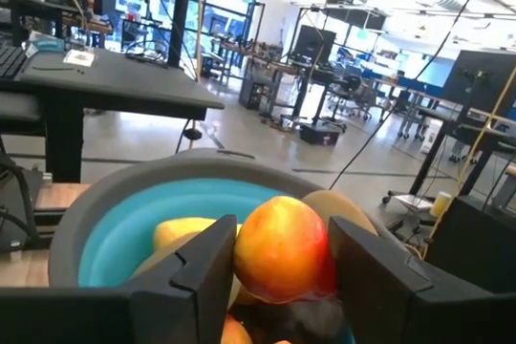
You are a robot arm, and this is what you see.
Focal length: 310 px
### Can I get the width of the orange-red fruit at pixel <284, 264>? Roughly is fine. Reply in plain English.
Around 28 mm across.

